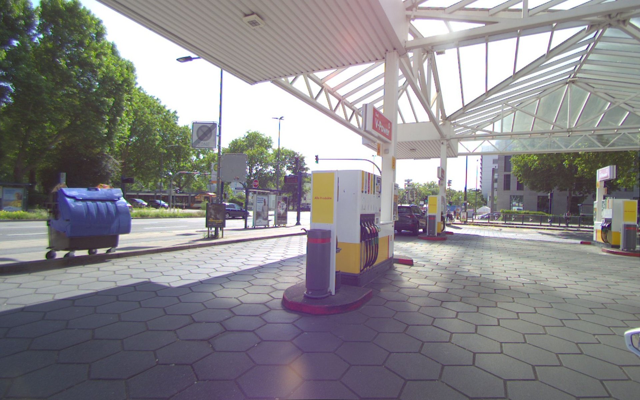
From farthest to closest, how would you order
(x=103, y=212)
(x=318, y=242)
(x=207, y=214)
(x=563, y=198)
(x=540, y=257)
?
(x=563, y=198)
(x=207, y=214)
(x=540, y=257)
(x=103, y=212)
(x=318, y=242)

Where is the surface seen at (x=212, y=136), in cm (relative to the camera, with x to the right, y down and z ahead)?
(-439, -252, 1308)

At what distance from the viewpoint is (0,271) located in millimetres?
5699

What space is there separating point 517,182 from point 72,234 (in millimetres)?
79851

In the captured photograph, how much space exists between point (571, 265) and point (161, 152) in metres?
57.2

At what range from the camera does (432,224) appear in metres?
14.6

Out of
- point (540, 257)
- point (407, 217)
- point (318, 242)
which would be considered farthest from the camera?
point (407, 217)

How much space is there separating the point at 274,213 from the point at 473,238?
12.2 metres

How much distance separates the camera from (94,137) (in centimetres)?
3582

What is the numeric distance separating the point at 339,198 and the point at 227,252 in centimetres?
461

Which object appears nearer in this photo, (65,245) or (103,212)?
(65,245)

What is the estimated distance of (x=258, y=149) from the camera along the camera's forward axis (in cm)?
7529

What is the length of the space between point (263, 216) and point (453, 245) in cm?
1225

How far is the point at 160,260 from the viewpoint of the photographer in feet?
24.4

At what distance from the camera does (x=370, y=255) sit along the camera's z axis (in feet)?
20.3

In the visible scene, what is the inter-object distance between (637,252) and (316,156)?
26.6 m

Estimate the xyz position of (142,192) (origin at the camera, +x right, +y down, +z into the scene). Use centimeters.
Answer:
(-4063, -216, 7399)

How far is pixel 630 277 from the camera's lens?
7.18 m

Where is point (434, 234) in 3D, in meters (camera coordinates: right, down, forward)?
(4.93, 1.37, 14.48)

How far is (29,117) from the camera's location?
94.9 feet

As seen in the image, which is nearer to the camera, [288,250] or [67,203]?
[67,203]

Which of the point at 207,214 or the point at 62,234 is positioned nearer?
the point at 62,234

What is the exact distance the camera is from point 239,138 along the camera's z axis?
79612 mm
